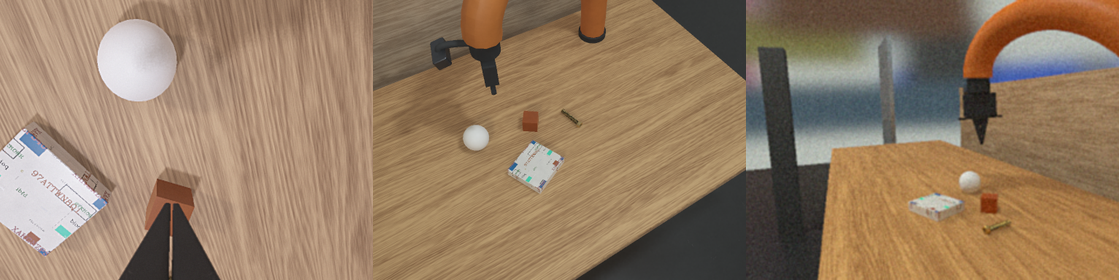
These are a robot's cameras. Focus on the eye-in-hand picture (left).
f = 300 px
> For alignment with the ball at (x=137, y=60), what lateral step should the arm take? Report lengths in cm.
Close to 2.7 cm to the left.
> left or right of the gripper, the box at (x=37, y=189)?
Left, that's it.
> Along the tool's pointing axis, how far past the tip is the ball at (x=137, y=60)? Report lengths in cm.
Around 9.2 cm forward.
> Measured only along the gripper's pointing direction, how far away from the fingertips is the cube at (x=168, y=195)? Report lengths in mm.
It's 129 mm.
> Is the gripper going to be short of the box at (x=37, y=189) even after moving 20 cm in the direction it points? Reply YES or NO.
NO
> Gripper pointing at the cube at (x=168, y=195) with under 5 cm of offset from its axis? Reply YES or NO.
NO
